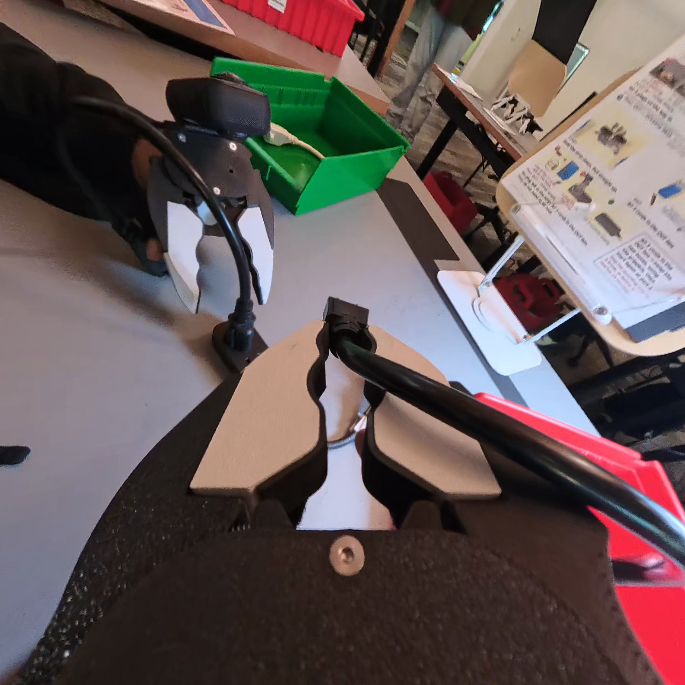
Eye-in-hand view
### distance from camera to the spot at (630, 105)? (Unit: cm)
39.0cm

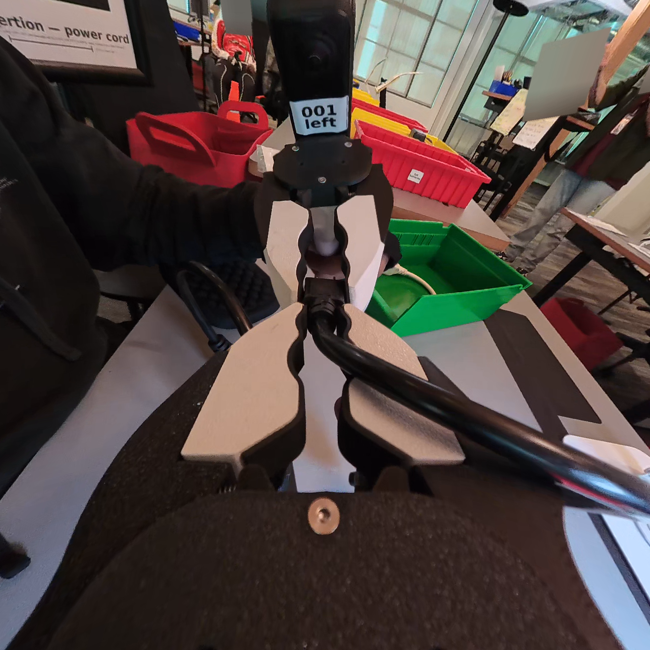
### distance from camera to the spot at (175, 215)? (Unit: cm)
32.9cm

